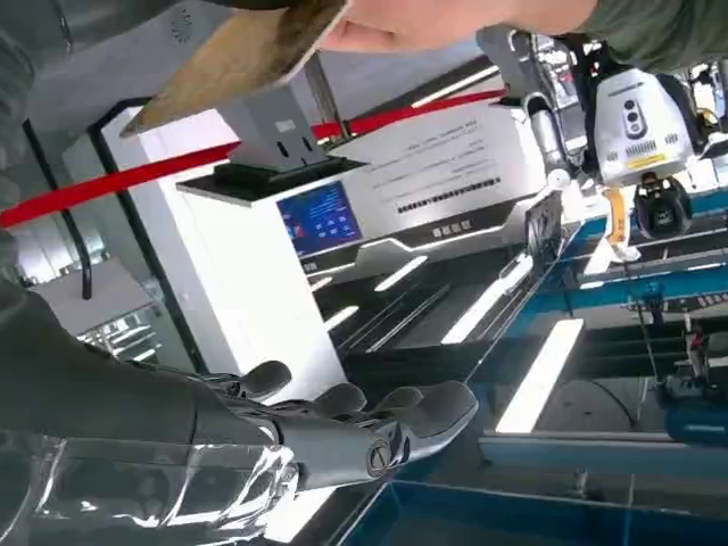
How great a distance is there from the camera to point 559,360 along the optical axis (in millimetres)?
3049

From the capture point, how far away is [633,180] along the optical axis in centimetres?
179.6

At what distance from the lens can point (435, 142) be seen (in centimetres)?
697.6

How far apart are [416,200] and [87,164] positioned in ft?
15.50

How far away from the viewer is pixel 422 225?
728.1 centimetres

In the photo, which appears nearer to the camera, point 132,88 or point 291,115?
point 291,115

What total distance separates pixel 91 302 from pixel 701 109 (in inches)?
80.93

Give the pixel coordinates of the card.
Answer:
[243,51]

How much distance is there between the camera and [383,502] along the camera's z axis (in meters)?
2.32

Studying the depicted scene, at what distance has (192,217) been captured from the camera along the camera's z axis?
3305mm

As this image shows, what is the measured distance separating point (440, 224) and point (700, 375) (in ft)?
18.01

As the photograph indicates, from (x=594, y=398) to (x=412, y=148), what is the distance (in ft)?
16.09

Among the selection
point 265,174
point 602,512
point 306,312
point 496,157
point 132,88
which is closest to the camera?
point 265,174

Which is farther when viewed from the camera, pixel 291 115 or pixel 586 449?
pixel 586 449

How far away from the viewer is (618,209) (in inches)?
71.11

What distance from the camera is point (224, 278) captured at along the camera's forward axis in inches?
134.03

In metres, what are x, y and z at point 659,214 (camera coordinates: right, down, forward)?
(1.127, -0.224, 1.902)

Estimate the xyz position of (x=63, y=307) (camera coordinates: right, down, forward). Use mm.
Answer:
(-829, 96, 1323)
